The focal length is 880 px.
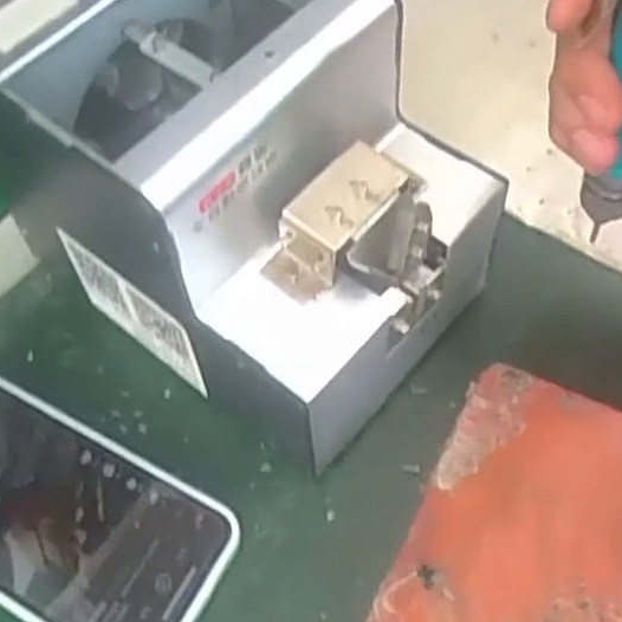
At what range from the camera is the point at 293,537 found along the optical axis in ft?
1.172

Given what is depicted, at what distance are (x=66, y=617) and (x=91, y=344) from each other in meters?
0.122

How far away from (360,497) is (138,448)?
96 millimetres

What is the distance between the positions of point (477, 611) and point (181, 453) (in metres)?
0.140

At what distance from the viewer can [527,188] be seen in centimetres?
44.1

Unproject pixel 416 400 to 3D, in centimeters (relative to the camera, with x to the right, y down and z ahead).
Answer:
(4.6, 3.9, 38.8)

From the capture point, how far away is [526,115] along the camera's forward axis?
1.541 feet

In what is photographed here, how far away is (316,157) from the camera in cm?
34.0

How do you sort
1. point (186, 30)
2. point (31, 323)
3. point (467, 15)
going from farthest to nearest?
point (467, 15)
point (31, 323)
point (186, 30)

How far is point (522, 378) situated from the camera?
1.124 feet

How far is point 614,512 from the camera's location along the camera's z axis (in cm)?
31.6

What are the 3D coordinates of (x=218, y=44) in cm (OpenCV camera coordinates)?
(-4.1, -11.7, 37.6)

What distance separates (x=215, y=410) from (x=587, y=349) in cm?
16.9

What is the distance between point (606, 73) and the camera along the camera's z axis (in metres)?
0.289

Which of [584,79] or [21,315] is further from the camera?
[21,315]

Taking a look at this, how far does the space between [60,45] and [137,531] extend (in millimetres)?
190

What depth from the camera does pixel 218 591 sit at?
34.4 cm

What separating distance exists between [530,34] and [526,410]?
0.256m

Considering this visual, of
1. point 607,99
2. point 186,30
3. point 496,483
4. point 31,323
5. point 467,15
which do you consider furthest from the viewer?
point 467,15

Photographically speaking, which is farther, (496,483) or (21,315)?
(21,315)

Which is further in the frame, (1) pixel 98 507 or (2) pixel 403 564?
(1) pixel 98 507

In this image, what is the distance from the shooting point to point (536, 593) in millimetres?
304

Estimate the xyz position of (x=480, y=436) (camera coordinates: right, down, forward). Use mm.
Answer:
(63, 47, 332)
